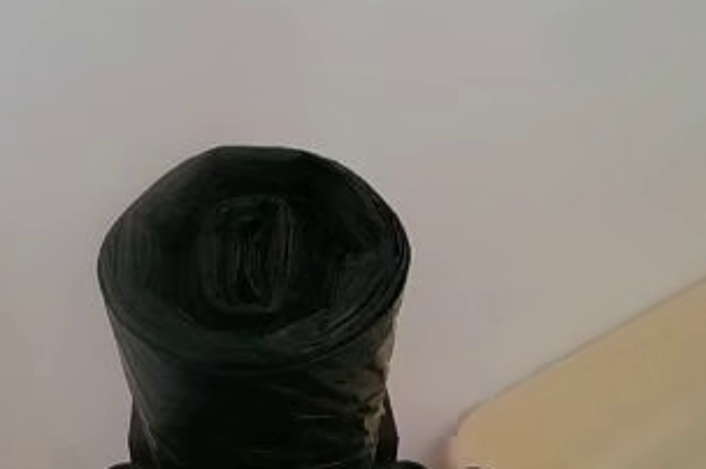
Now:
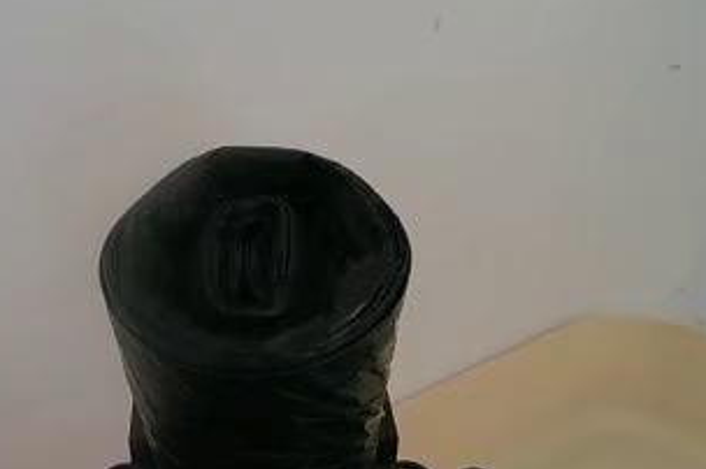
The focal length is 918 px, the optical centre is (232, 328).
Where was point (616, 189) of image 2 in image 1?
out of view
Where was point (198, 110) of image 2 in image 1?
[402, 39]
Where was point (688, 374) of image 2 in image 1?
out of view
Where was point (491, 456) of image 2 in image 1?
[701, 387]
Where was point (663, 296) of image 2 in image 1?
out of view
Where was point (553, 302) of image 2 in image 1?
out of view
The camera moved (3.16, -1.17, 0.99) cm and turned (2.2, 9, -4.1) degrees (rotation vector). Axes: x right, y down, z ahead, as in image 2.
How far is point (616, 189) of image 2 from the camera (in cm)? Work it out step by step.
Match in image 1: out of view, so can't triangulate
Estimated depth ≈ 61.4 cm
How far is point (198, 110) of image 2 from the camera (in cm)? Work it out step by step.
Match in image 1: (402, 39)
Lens distortion: small
Corrected for the turn = (402, 39) rotated by (-2.2, -9, 4.1) degrees = (273, 90)
Parallax in x = 273 − 198 = 75 px
Pixels from centre = 273 − 232 = 41 px
Depth = (focal length × move right − pixels from centre × move ahead) ÷ parallax = (918 × 3.16 − 41 × 0.99) ÷ 75 = (2900.88 − 40.59) ÷ 75 = 2860.29 ÷ 75 = 38.1 cm
